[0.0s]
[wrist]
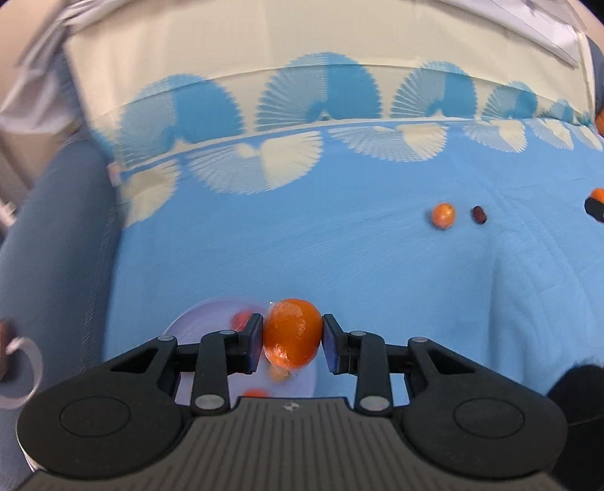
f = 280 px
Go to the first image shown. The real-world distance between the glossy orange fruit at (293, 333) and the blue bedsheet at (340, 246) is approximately 28.6 cm.
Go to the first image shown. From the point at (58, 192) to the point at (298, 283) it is 43.6 cm.
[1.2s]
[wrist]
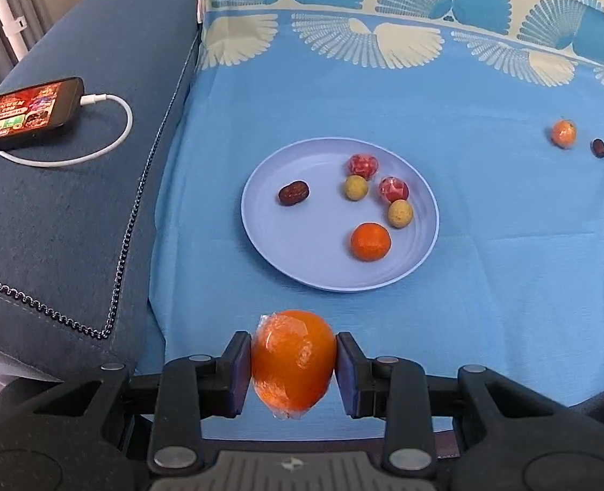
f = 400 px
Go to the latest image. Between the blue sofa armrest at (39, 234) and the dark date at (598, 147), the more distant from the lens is the dark date.
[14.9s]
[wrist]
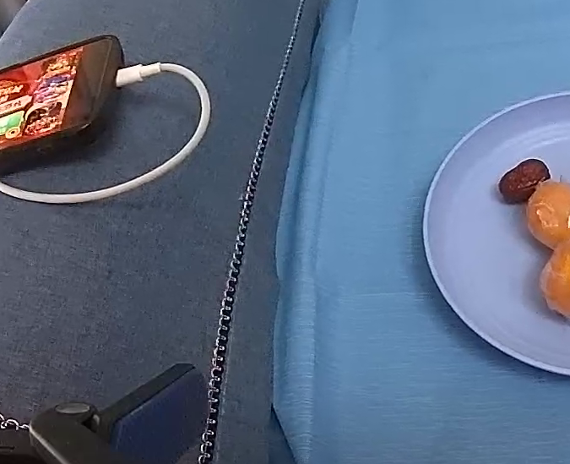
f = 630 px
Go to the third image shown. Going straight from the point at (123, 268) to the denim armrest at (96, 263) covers 1.3 cm.
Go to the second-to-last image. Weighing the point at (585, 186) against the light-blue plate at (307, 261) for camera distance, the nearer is the light-blue plate at (307, 261).
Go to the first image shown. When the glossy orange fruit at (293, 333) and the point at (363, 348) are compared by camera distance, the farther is the glossy orange fruit at (293, 333).
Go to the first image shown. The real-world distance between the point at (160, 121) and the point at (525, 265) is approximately 70.2 cm.
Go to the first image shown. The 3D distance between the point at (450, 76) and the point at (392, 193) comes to 38.6 cm.
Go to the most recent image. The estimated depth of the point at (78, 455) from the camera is 8.5 cm.
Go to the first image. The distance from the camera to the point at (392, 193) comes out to 45.1 cm.
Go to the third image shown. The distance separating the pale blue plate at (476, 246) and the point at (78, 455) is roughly 29.9 cm.
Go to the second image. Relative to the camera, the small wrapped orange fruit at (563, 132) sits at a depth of 47.6 cm.
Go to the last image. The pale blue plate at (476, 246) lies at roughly 34.8 cm from the camera.
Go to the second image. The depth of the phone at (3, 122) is 25.4 cm.
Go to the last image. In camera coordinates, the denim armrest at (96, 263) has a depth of 27.2 cm.
